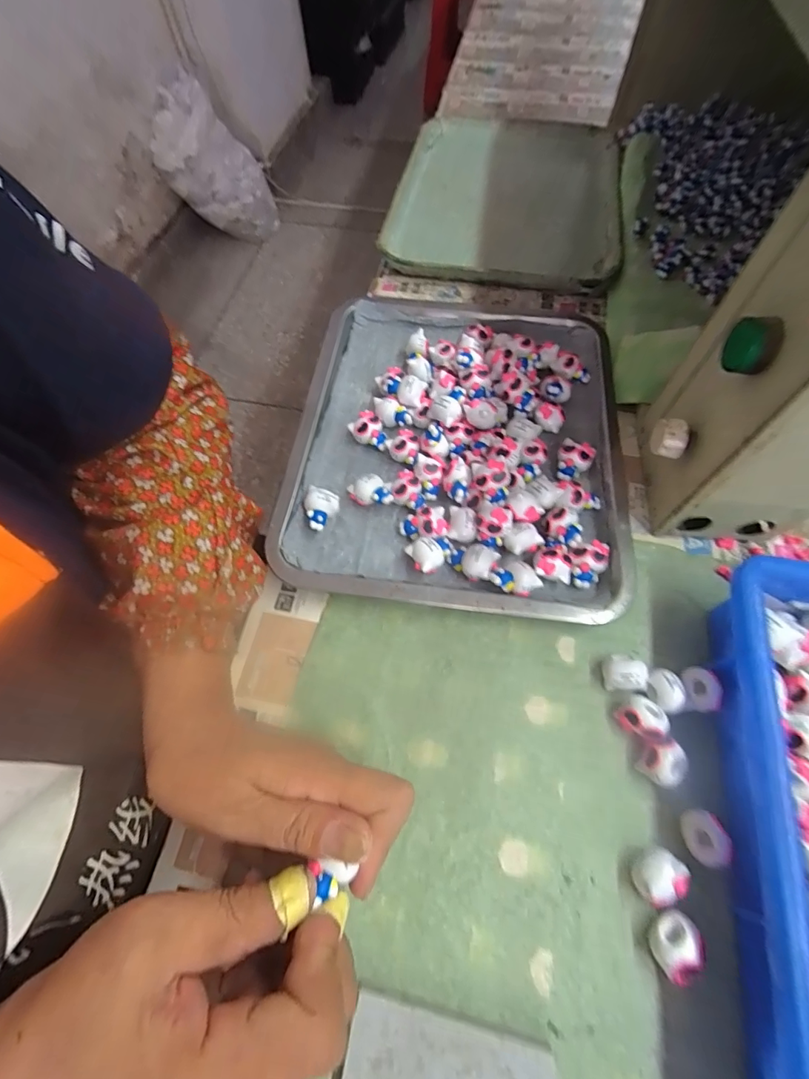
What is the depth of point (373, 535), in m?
0.35
